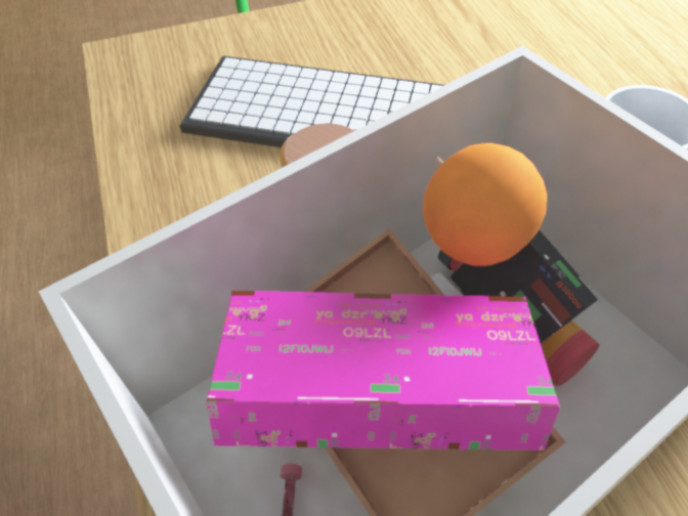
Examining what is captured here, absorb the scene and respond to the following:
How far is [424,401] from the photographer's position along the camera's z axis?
1.040 ft

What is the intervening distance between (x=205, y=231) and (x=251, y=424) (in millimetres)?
123

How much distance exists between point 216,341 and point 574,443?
27.8 cm

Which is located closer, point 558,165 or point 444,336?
point 444,336

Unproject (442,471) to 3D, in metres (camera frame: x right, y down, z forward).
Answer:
(0.063, 0.136, 0.389)

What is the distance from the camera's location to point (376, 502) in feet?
1.284

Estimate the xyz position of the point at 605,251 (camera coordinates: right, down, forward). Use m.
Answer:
(0.215, -0.005, 0.495)

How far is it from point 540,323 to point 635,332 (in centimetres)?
13.2

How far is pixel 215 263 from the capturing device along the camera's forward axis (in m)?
0.407

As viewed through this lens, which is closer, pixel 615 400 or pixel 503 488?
pixel 503 488

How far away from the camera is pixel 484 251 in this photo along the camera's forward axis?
1.223ft

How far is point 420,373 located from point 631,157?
23.1 centimetres

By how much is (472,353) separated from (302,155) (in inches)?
8.96

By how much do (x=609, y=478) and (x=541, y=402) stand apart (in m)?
0.055

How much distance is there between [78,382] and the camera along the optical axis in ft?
4.892

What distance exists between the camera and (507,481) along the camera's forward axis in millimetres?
369

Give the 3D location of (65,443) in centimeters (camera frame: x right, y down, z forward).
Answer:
(-62.4, 41.6, 139.9)

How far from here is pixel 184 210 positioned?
1.999 ft

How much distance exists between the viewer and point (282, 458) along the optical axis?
452 mm

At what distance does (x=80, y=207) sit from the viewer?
1.841 metres
